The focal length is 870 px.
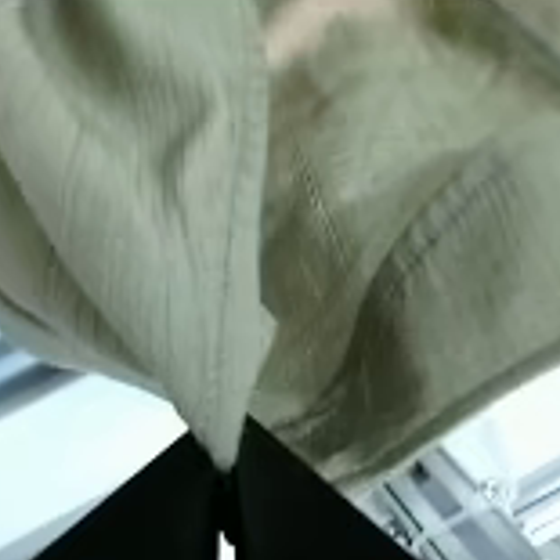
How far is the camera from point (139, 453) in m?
0.37

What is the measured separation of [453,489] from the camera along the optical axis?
1.306 ft

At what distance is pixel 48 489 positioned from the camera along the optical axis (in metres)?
0.36

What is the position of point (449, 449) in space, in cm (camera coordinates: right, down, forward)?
(8.0, 8.0, 41.6)

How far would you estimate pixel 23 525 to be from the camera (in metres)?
0.37

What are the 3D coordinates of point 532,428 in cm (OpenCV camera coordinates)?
(12.7, 7.5, 44.9)

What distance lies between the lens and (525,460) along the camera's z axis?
45.7 centimetres

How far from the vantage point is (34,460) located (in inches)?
14.01

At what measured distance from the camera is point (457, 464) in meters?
0.41

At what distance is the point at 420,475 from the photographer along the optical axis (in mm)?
409

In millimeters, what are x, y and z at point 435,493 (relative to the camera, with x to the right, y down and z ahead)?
(71, 97, 400)

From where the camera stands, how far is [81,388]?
0.35 m
